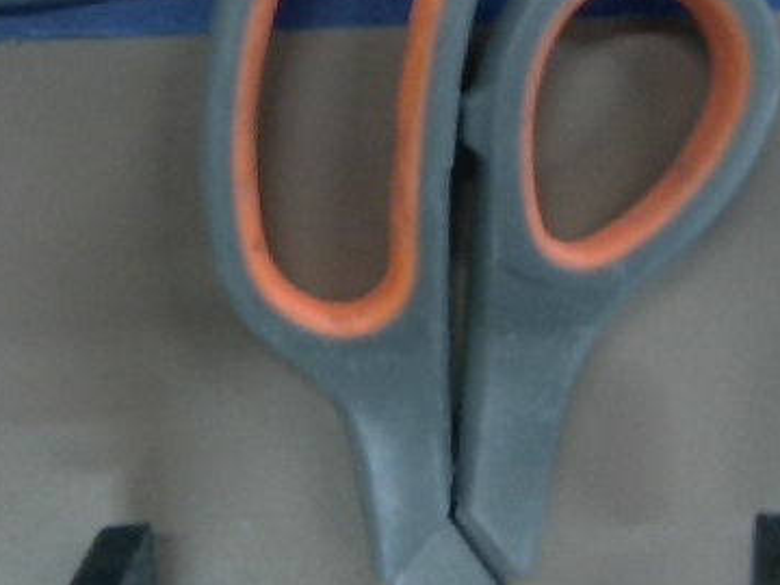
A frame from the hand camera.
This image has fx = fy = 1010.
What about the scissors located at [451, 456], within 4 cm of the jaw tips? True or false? True
